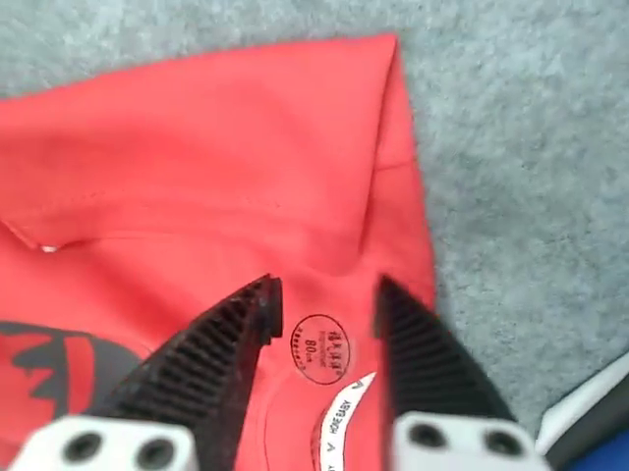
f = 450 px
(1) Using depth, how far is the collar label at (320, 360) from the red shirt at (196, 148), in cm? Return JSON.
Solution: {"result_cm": 9.1}
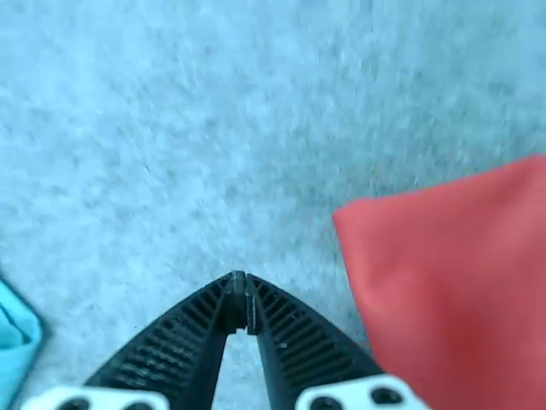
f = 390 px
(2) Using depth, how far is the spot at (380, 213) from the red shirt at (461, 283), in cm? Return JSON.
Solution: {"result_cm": 4.4}
